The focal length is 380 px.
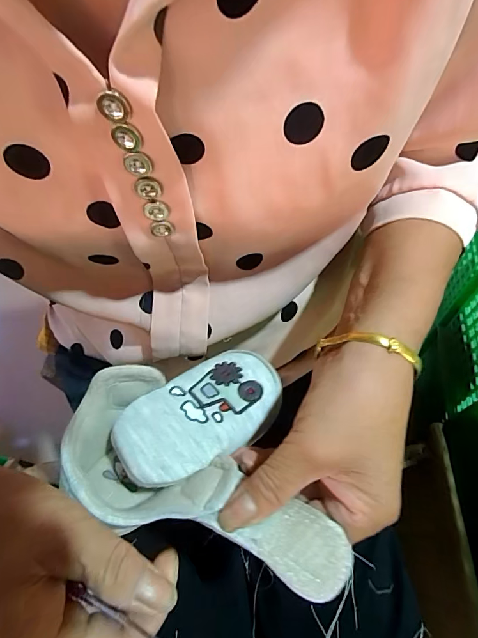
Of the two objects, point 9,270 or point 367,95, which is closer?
point 367,95

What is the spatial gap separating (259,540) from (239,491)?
0.077ft

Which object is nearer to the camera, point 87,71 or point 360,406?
point 87,71

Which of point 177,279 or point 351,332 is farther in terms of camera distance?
point 177,279

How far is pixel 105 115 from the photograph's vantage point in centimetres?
15.7

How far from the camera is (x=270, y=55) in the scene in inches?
6.10

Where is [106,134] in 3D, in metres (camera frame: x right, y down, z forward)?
(-0.054, -0.075, 0.166)

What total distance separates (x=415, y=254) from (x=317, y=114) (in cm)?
9.2

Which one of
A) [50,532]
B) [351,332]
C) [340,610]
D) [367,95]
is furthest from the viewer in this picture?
[340,610]

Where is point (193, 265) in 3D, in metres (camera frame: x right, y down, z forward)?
(-0.029, -0.033, 0.250)

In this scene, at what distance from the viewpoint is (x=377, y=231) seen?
0.815ft

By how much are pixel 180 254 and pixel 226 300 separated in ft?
0.165

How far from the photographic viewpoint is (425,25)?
0.469 feet

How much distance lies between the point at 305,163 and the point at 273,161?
0.050 feet

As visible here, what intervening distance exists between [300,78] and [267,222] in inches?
2.74

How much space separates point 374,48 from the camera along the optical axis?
0.153 metres

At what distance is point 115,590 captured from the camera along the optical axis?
0.142 metres

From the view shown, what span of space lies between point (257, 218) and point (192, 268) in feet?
0.203

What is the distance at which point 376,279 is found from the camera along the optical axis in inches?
8.72

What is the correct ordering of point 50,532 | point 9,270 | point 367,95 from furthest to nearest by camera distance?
point 9,270, point 367,95, point 50,532

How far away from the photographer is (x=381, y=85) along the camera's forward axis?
161 millimetres

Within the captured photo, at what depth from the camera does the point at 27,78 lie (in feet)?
0.512

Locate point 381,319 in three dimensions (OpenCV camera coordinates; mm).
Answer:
(72, 1, 191)
